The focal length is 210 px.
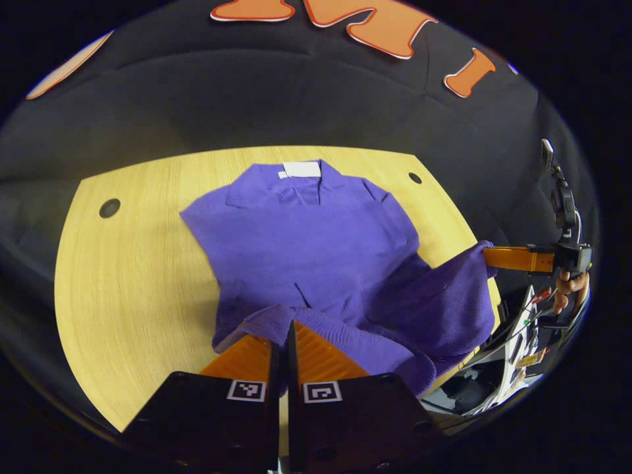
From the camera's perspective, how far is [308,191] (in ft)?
1.445

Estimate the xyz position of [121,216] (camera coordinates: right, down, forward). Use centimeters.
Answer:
(-39.6, -5.4, 29.5)

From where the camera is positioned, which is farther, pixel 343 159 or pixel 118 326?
pixel 343 159

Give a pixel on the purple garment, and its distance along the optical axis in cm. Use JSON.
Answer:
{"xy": [311, 250], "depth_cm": 37.2}

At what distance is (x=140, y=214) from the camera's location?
1.027ft

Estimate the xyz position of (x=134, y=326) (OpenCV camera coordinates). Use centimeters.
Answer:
(-29.0, 16.9, 21.9)

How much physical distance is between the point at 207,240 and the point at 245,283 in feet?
0.363

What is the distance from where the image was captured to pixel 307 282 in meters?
0.341

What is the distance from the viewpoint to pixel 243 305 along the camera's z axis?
29.2cm

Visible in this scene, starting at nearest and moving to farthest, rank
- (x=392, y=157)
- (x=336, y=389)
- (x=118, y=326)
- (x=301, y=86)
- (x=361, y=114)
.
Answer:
(x=336, y=389) < (x=118, y=326) < (x=301, y=86) < (x=361, y=114) < (x=392, y=157)

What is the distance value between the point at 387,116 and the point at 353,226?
368 millimetres

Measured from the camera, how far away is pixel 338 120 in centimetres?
45.3

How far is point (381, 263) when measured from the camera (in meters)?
0.413

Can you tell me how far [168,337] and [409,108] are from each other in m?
0.803

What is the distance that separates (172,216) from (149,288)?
0.164m

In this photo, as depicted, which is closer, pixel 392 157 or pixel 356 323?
pixel 356 323

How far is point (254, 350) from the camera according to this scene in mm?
104

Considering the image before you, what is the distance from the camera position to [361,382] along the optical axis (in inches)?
2.79
